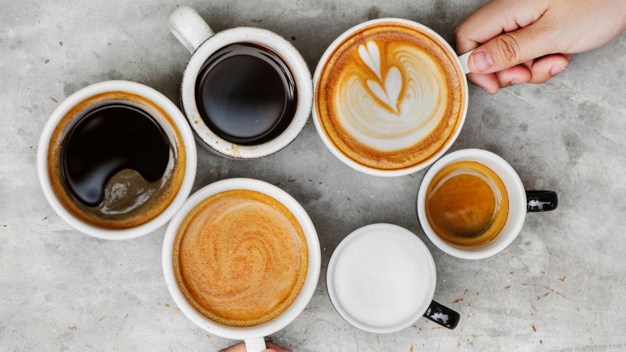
[request] Estimate depth: the white ceramic mug at (431, 158). (Unit: millimeters) No need to be exact.
[reply] 349mm
[request] How far should the jaws open to grab the speckled ceramic mug at (217, 41)? (Unit: millimeters) No need to be exact.
[reply] 73mm
[request] length the speckled ceramic mug at (217, 41) please
(Unit: millimeters) No need to be exact.
[reply] 102mm
[request] How wide should I open the fingers to get around the latte cup at (386, 96)? (Unit: millimeters) No need to be exact.
[reply] 99mm
[request] Is the white ceramic mug at (431, 158) small enough across to fit a 200mm opening? (yes/no)
[reply] yes
